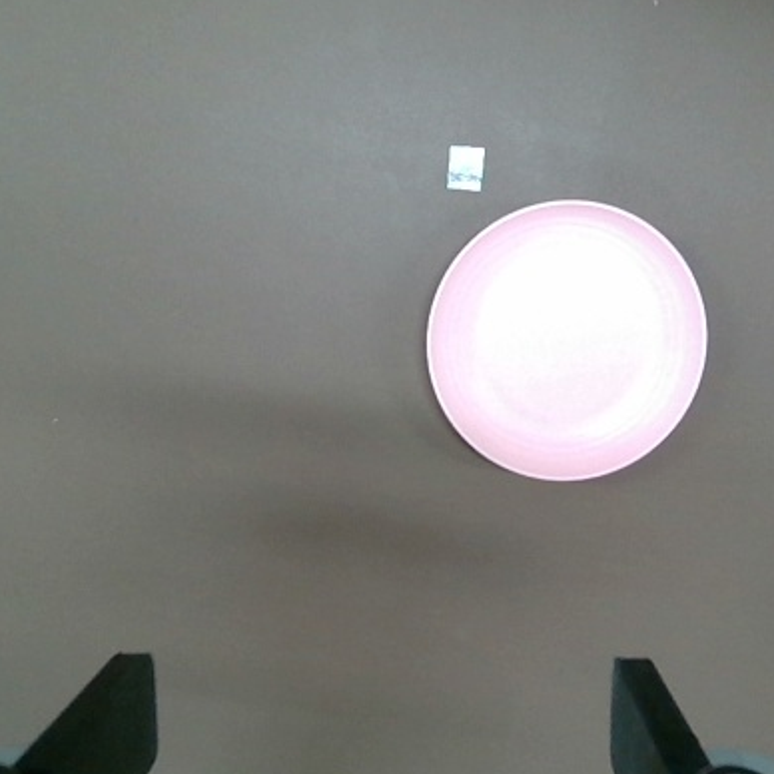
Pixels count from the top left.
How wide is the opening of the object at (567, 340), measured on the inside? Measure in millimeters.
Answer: Approx. 182 mm
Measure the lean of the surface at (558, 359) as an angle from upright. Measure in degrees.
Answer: Approx. 89°
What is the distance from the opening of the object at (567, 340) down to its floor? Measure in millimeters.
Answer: Approx. 14 mm
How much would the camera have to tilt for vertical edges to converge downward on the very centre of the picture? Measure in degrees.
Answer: Approx. 9°
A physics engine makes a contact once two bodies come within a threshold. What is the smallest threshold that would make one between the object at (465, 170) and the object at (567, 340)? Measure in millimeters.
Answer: Approx. 27 mm
